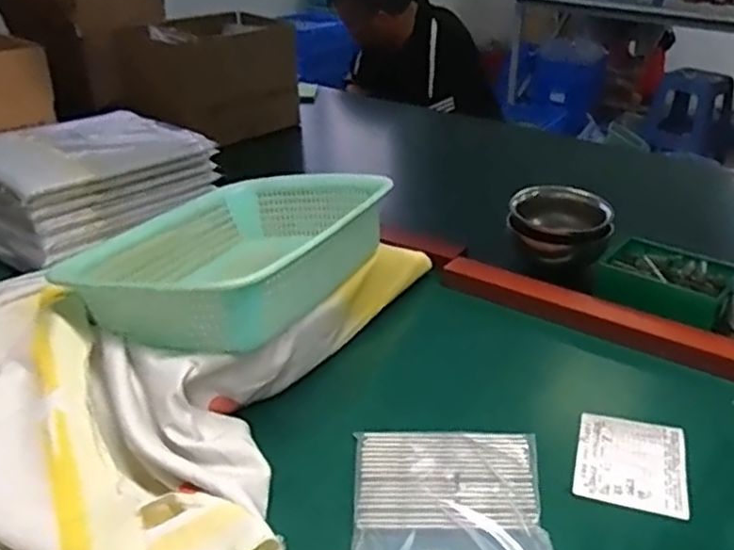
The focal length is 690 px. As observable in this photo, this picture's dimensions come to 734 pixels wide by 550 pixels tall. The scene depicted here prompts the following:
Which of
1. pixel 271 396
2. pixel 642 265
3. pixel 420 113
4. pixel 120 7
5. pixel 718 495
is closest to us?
pixel 718 495

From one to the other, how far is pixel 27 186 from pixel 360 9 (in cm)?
130.8

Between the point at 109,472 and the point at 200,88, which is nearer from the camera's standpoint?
the point at 109,472

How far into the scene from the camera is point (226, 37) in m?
1.351

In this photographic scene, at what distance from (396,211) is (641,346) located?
104.7cm

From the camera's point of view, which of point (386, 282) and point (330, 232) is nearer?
point (330, 232)

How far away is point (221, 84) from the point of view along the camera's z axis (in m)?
1.356

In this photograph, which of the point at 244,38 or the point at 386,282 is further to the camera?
the point at 244,38

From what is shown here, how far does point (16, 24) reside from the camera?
136.4 centimetres

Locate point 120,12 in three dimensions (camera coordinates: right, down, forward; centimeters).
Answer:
(-49.0, -52.9, 148.9)

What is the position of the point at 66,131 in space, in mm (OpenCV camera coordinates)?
(-375, -181, 939)

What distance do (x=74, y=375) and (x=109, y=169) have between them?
347 mm

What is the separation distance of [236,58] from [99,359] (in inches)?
34.87

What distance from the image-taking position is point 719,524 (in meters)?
0.500

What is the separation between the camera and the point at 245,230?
0.834 m

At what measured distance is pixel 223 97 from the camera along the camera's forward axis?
1362mm

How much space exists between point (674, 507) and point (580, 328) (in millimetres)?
266

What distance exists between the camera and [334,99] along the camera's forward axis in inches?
78.10

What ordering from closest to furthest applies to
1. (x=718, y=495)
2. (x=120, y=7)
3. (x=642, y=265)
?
(x=718, y=495), (x=642, y=265), (x=120, y=7)

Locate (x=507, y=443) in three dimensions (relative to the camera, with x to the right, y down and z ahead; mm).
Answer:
(118, 141, 565)

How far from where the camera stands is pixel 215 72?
53.10 inches

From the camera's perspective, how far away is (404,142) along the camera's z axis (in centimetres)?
178.0

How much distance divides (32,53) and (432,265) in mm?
775
